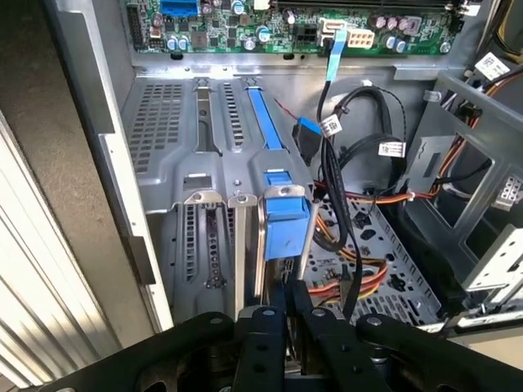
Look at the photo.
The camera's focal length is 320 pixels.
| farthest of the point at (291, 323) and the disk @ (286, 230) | the disk @ (286, 230) |
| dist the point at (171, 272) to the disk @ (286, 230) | 129 millimeters |
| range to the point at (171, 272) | 246 millimeters |
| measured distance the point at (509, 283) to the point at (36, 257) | 445 millimeters |
